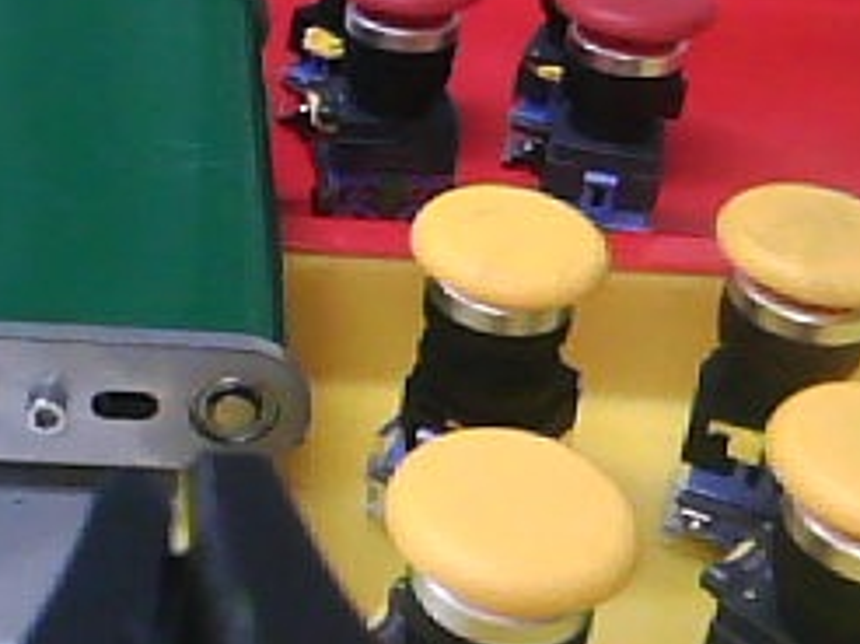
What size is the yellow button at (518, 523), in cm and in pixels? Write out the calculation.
True size ≈ 3.6 cm
Opposite edges: (386, 523), (631, 523)
Apparent size = 631 - 386 = 245 px
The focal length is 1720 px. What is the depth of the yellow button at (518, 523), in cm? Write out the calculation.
Distance from the camera = focal length · true size / apparent size = 1720 · 3.6 / 245 = 25.3 cm
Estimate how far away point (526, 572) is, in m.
0.249
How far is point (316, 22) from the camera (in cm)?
48.4
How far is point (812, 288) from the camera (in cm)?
32.4
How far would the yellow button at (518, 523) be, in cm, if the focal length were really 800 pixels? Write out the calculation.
Distance from the camera = focal length · true size / apparent size = 800 · 3.6 / 245 = 11.8 cm
